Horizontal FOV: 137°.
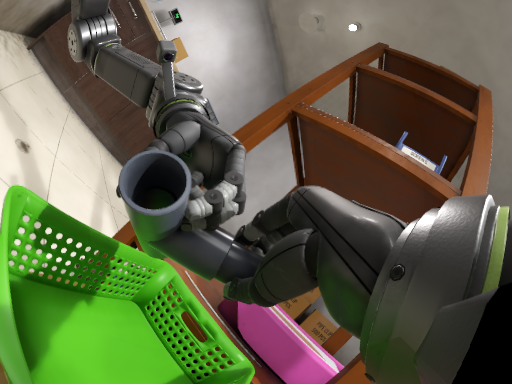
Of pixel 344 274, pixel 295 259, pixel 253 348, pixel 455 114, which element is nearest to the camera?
pixel 344 274

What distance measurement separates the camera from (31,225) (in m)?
0.114

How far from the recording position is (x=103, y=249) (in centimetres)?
20.2

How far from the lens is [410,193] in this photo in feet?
1.507

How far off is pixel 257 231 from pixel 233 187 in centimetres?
3.5

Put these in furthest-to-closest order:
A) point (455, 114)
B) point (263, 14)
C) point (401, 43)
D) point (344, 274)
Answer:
point (263, 14)
point (401, 43)
point (455, 114)
point (344, 274)

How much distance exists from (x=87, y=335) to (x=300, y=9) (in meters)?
2.996

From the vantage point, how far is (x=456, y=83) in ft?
1.902

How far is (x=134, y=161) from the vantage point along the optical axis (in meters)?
0.101

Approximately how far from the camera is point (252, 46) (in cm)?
242.5

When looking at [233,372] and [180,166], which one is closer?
[180,166]

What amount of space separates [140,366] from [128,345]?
1.32 inches

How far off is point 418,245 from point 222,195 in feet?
0.354

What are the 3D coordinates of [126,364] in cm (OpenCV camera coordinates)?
(-15.6, 20.8, 16.4)

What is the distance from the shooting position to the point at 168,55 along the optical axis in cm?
17.3

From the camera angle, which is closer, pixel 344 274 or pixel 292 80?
pixel 344 274

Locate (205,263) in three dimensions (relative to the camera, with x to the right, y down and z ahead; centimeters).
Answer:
(-3.3, 4.6, 13.0)

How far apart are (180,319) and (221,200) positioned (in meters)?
0.276

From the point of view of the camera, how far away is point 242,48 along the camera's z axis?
2.359 m

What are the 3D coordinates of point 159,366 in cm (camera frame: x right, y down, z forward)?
(-13.6, 24.7, 20.9)

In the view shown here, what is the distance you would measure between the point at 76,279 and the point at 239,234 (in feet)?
0.720

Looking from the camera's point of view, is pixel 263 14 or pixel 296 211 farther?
pixel 263 14

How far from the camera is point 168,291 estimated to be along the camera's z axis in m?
0.314
